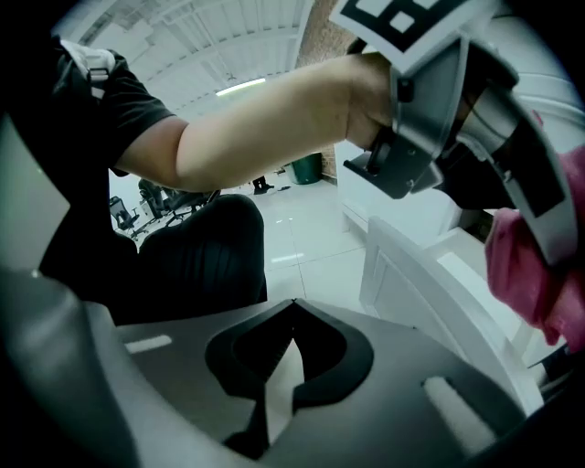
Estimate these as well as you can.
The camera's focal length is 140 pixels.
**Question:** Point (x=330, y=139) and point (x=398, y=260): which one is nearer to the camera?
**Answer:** point (x=330, y=139)

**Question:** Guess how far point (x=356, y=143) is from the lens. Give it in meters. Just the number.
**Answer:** 0.094

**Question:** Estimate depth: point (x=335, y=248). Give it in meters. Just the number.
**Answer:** 0.794

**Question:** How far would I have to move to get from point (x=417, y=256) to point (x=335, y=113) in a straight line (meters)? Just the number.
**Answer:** 0.145

